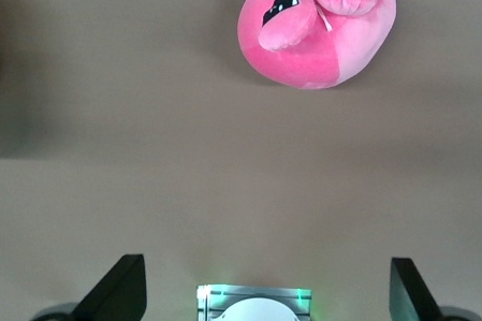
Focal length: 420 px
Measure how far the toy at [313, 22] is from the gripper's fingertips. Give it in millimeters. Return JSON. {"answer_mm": 248}
